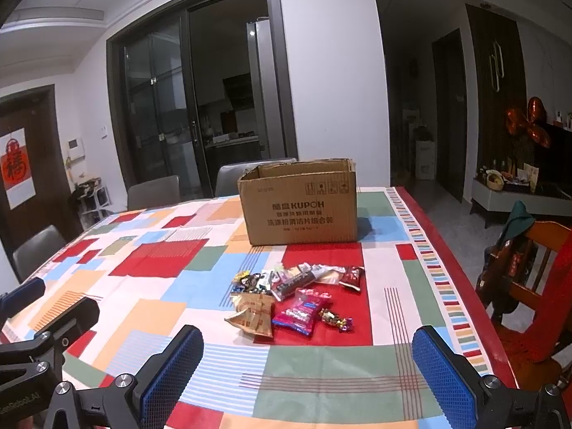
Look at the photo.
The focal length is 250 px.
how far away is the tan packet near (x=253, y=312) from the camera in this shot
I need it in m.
That's 0.325 m.

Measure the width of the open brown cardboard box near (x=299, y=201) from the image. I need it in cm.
Somewhere near 23.2 cm.

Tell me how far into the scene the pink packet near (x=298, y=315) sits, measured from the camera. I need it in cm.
Maybe 33.4 cm.

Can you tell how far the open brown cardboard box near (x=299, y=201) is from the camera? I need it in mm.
About 488 mm from the camera.

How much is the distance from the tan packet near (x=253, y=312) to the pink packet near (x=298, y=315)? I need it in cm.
6.1 cm or so.

